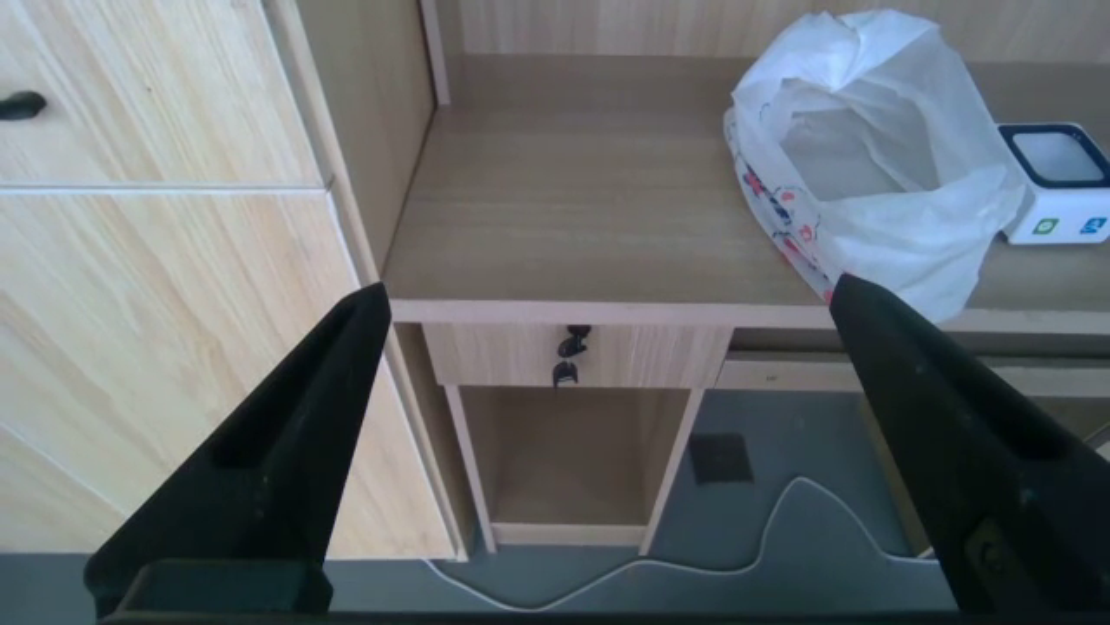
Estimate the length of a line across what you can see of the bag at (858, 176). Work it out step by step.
Physical size ≈ 22.1 cm
Opposite edges: (762, 226), (986, 111)
Size in the image = √((986 - 762)² + (226 - 111)²) = 252 px
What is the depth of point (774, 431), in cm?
118.5
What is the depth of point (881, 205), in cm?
39.4
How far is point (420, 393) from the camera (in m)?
0.64
